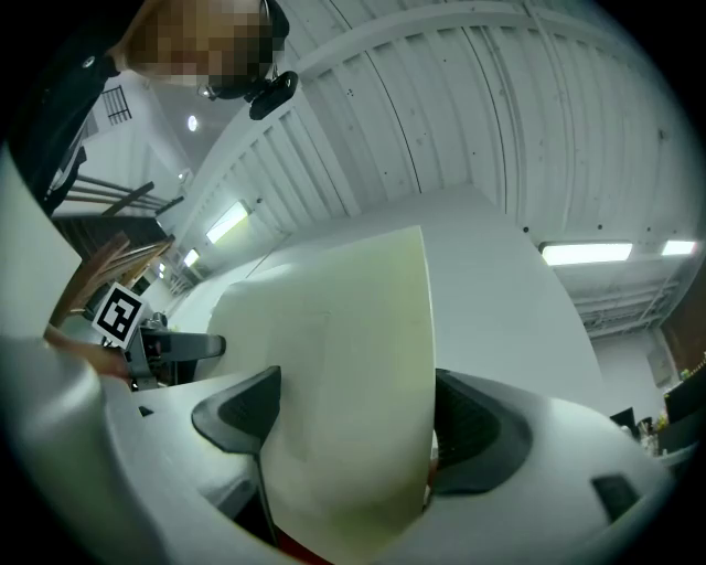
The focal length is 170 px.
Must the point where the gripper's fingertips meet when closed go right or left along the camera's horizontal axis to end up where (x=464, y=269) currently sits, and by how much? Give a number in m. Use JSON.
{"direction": "right", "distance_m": 0.393}

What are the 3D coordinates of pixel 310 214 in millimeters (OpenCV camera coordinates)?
(-464, -720, 1687)

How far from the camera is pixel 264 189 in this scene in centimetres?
160.0

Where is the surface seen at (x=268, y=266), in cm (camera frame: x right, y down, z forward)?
(-73.9, -13.2, 135.1)

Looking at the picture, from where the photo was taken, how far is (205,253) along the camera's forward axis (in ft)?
8.93

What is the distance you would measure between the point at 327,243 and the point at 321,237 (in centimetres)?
17.1

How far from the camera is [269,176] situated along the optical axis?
4.894 ft

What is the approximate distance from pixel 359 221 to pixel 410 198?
478 mm

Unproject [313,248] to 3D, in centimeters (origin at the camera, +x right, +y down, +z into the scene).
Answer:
(-29.7, -24.4, 120.5)

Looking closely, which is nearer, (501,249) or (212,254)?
(501,249)

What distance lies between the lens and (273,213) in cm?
178.3

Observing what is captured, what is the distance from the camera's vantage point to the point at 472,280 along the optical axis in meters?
0.47

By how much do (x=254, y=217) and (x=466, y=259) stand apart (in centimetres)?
227.5

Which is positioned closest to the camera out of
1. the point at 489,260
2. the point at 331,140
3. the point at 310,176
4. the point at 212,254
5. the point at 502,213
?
the point at 489,260

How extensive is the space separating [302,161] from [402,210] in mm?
1034

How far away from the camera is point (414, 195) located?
4.124ft

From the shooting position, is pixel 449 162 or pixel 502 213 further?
pixel 449 162

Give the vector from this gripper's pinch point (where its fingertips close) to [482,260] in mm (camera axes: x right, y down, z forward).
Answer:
(464, -126, 397)

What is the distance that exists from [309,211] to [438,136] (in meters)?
1.38

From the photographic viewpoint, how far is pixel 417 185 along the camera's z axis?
1.26m

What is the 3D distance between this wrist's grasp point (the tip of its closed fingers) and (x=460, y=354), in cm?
37.0

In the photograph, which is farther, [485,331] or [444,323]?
[444,323]

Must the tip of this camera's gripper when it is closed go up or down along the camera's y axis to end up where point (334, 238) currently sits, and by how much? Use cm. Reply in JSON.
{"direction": "up", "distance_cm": 36.4}

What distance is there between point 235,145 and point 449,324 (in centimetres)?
223.1

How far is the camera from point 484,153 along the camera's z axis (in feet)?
2.97

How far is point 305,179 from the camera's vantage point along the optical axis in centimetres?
142.2

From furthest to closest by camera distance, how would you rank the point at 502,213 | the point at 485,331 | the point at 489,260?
the point at 502,213
the point at 489,260
the point at 485,331
